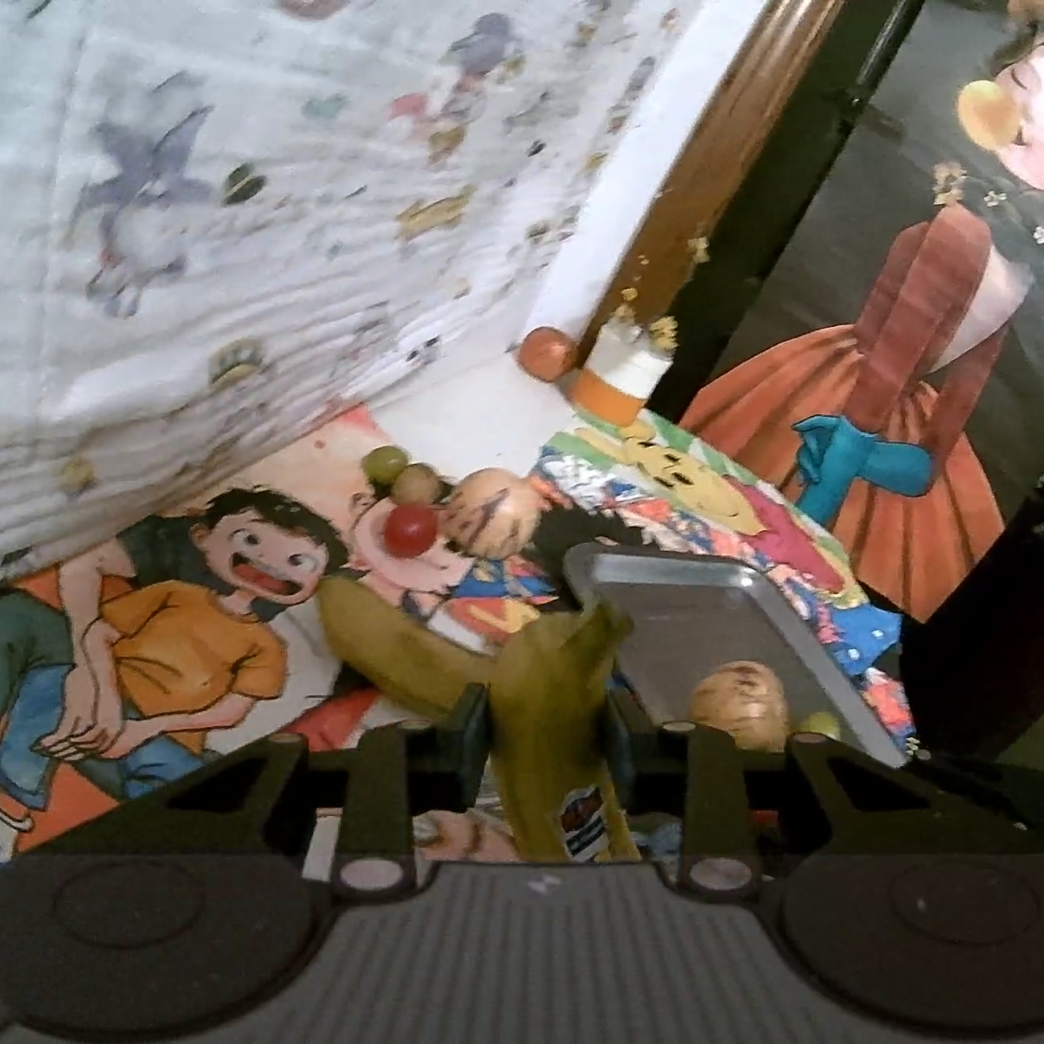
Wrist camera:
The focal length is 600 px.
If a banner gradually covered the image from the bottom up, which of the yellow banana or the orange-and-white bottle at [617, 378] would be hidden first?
the yellow banana
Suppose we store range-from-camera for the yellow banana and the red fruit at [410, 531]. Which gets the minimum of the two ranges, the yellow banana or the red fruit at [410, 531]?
the yellow banana
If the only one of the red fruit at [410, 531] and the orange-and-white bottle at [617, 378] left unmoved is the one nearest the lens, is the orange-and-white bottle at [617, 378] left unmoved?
no
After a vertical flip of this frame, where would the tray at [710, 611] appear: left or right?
right
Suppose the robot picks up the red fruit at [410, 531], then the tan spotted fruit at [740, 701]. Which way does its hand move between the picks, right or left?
right
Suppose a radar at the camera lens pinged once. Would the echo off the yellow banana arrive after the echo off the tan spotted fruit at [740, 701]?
no
